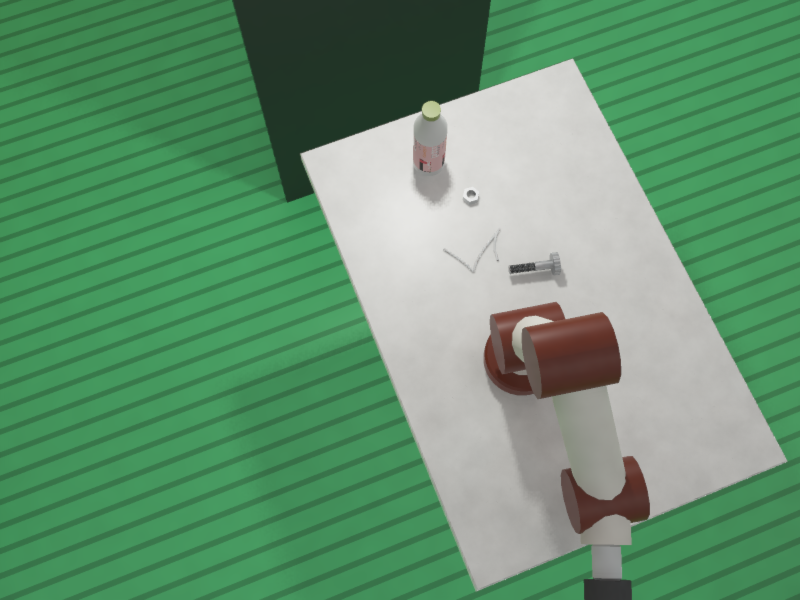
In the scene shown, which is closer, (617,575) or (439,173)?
(617,575)

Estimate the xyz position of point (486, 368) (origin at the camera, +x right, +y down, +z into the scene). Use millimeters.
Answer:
(140, 111, 1547)

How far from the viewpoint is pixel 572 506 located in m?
1.371

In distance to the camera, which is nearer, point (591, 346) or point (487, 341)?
point (591, 346)

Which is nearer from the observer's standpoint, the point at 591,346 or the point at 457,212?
the point at 591,346

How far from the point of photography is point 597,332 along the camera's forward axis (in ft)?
3.852

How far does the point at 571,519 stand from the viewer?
4.581 ft

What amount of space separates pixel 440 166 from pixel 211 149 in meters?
1.206

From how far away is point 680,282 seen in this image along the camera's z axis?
5.300ft

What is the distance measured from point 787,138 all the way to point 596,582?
1.807 meters

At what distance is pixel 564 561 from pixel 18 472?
1371 millimetres

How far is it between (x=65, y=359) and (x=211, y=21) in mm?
1088

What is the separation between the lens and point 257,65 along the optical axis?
2016mm

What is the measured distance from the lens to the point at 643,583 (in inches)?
90.32

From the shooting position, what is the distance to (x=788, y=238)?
8.510 feet

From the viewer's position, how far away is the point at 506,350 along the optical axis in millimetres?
1410

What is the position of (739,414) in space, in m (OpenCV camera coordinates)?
(0.547, 0.185, 1.539)
